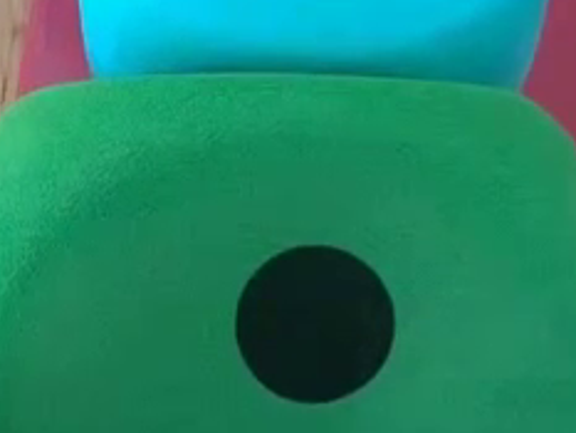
- Find which of the point at (315,404) and the point at (453,70) lies farther from the camera.
- The point at (453,70).
- For this image, determine the depth of the point at (102,251). [mm]
- Around 83 mm.
- Which has more distance from the camera: the point at (273,157) or the point at (574,110)?
- The point at (574,110).
- For this image, determine the depth of the point at (532,144). [mm]
- Around 92 mm.
